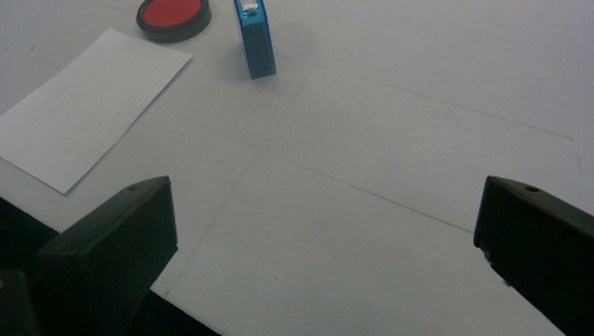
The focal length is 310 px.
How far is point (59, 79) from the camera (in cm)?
26.6
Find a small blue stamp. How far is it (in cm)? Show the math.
Pixel: (254, 38)
Endpoints: (243, 40), (269, 34)
Apparent size = √((269 - 243)² + (40 - 34)²) = 27 px
Actual size ≈ 1.9 cm
Depth = focal length · actual size / apparent size = 310 · 1.9 / 27 = 21.8 cm
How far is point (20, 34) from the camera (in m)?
0.30
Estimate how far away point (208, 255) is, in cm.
18.0
